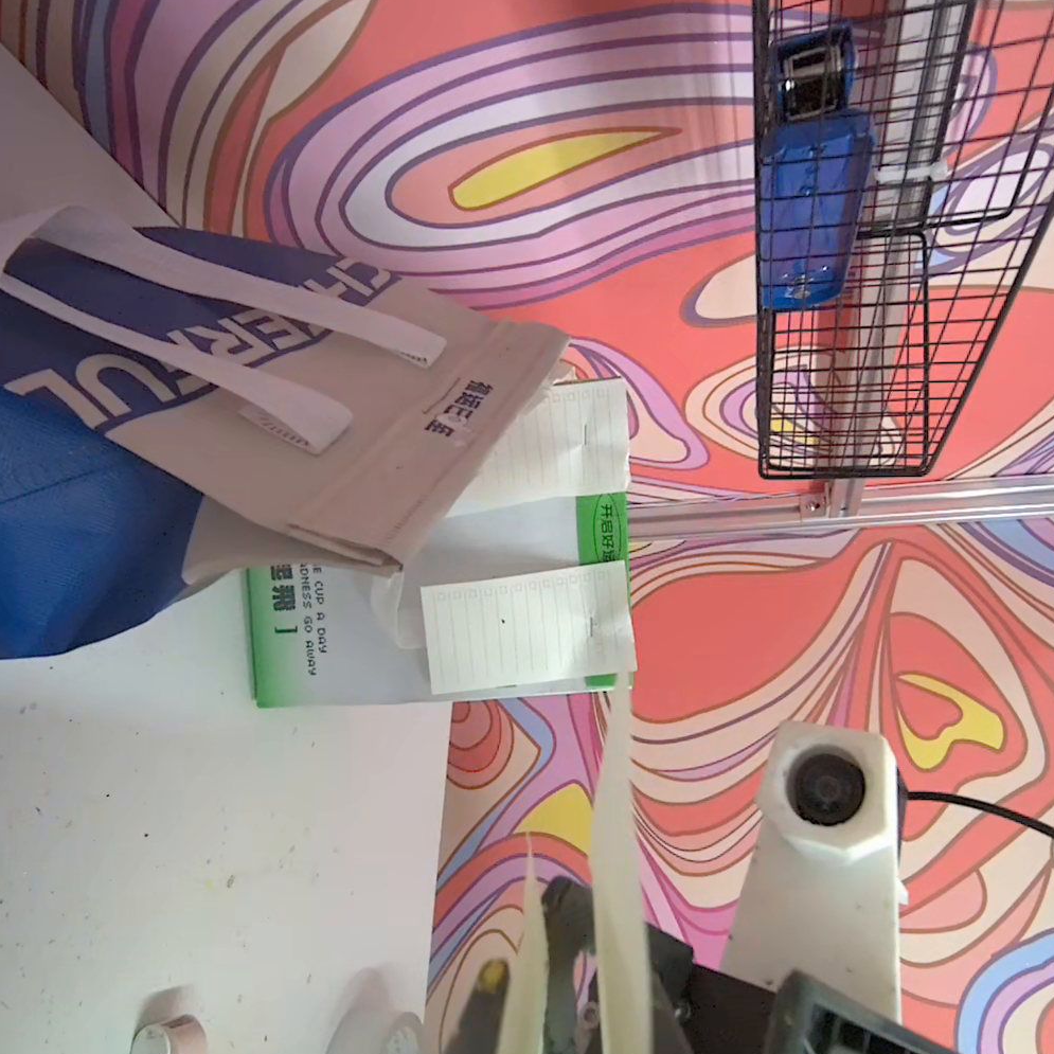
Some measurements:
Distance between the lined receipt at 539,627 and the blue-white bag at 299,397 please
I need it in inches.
I'd say 10.3 inches.

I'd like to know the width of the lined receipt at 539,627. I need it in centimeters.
About 6.9 centimeters.

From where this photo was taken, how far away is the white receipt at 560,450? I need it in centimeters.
Around 48.0 centimeters.

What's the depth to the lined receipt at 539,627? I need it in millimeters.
The lined receipt at 539,627 sits about 478 millimeters away.

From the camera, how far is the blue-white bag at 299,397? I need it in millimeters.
It's 240 millimeters away.

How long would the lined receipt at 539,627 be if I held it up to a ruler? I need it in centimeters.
around 13.7 centimeters

